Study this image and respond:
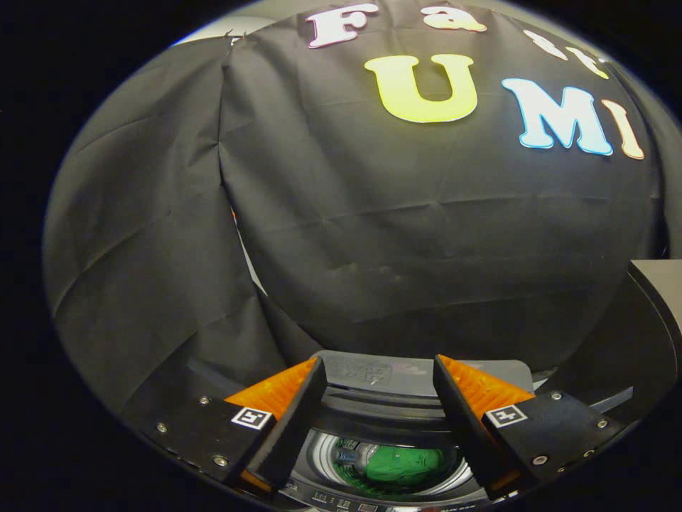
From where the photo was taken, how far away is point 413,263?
0.597m

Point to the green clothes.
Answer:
(401, 466)

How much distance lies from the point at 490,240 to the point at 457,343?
1.283 feet

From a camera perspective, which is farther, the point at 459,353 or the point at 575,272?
the point at 459,353

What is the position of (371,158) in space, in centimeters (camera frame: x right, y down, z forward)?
(6.2, -26.6, 51.0)

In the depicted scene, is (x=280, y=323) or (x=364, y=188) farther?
(x=280, y=323)

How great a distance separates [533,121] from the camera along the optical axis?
13.20 inches

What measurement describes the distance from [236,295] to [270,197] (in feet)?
1.071

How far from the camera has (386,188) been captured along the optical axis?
1.739 ft

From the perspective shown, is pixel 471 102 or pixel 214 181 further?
pixel 214 181

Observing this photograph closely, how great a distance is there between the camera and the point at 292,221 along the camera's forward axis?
1.940 ft

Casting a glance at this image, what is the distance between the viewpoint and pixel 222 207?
1.872 ft

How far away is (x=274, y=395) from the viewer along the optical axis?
0.093 meters

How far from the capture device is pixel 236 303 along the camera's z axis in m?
0.617

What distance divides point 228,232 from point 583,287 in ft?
3.588

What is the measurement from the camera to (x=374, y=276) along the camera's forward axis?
0.627 meters

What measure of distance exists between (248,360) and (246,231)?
42.3cm

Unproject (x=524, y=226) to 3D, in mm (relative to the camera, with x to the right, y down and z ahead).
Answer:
(472, -97, 466)

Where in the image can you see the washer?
(384,373)
